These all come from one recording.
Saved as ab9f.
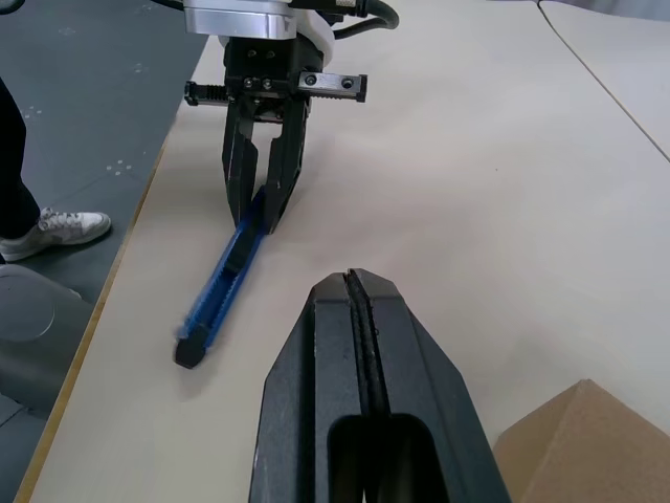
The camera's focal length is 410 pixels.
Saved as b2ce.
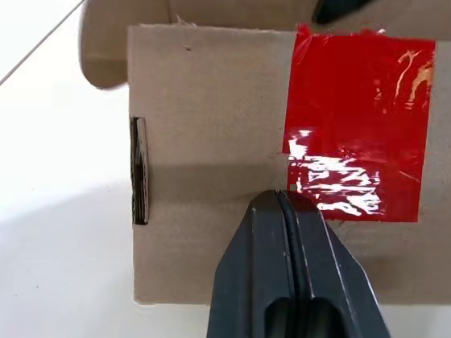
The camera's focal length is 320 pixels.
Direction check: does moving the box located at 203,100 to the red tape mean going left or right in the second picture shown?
right
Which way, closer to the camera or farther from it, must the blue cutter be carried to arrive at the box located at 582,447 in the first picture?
closer
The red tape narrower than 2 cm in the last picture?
no
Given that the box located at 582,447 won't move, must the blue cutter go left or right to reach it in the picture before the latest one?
right
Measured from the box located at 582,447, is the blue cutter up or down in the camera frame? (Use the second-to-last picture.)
up
